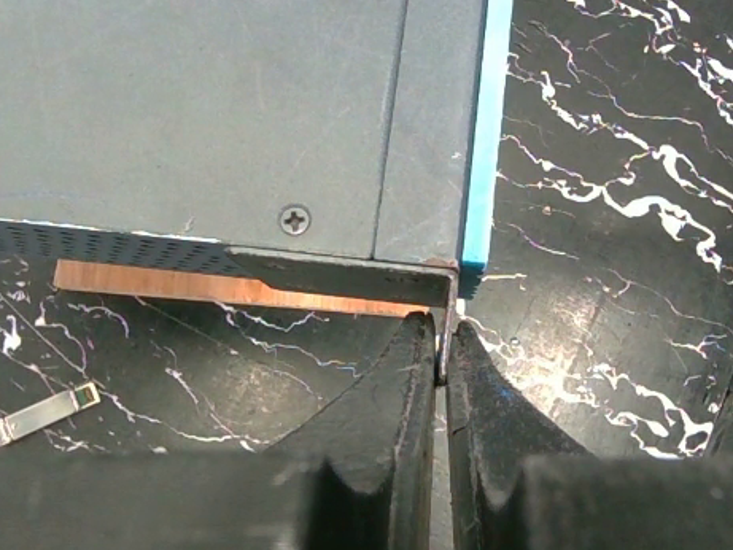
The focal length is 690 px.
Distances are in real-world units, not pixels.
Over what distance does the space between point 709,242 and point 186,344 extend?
0.35 metres

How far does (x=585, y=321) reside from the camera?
1.455 feet

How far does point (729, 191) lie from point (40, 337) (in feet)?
1.52

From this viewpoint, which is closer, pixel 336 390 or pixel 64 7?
pixel 64 7

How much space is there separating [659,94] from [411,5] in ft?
1.36

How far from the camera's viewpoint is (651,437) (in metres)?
0.43

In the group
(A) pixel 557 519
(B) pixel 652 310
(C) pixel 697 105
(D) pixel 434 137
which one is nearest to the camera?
(A) pixel 557 519

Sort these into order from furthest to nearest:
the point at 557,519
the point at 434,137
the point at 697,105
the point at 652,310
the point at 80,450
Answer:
the point at 697,105, the point at 652,310, the point at 80,450, the point at 434,137, the point at 557,519

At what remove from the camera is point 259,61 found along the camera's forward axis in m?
0.13

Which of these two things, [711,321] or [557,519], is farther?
[711,321]

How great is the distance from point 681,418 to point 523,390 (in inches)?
4.27

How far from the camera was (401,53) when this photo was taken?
12.5 cm

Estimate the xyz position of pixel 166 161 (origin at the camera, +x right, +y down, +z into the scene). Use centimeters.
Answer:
(-3.4, -2.0, 12.4)

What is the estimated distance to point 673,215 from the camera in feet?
1.51

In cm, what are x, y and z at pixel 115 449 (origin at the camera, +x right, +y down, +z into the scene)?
(-14.3, 10.0, 42.0)

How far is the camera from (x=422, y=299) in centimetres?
14.2

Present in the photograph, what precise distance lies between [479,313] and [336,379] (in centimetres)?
9.9

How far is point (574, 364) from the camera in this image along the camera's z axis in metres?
0.44

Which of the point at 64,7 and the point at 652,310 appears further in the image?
the point at 652,310

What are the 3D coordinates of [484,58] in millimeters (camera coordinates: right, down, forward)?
(22, -40, 124)

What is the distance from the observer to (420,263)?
0.391ft

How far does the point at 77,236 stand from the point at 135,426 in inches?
12.56

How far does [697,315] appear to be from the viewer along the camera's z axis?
1.467ft
